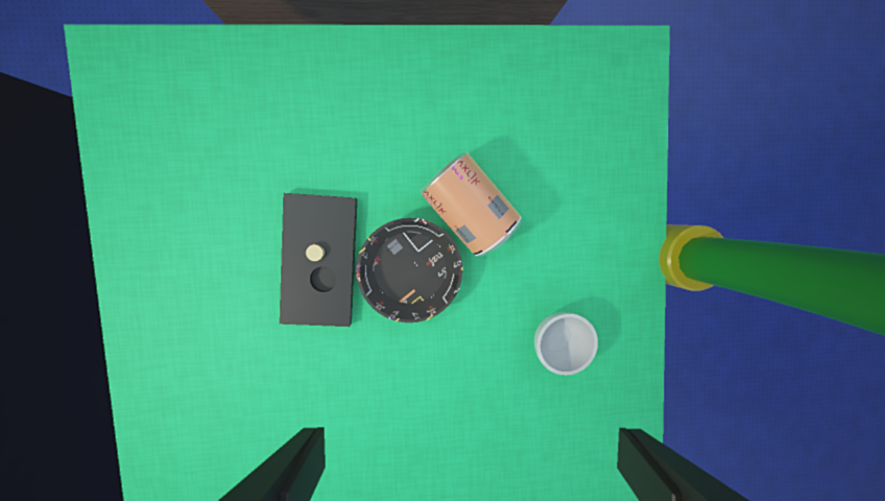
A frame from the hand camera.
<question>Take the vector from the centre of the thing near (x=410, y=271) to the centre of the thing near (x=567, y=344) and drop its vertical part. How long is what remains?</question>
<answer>22.3 centimeters</answer>
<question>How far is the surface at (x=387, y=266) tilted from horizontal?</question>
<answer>0 degrees</answer>
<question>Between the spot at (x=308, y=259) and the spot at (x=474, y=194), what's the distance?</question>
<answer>22.2 centimeters</answer>
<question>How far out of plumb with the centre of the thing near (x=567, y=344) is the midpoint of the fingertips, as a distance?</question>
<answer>19.9 centimeters</answer>
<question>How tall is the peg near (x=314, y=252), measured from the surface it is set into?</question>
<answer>0.9 centimeters</answer>
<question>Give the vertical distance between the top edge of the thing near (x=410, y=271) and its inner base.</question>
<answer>2.7 centimeters</answer>
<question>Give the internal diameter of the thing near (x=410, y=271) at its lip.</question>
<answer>12.4 centimeters</answer>
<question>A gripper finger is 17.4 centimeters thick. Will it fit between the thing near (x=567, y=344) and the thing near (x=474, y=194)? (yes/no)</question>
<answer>no</answer>
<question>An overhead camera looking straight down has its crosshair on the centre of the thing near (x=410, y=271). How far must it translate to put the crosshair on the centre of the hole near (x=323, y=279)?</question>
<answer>11.0 centimeters</answer>
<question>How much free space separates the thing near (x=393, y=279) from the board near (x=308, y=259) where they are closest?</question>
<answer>1.4 centimeters</answer>
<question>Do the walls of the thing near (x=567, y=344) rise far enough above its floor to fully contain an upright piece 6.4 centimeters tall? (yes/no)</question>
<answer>no</answer>
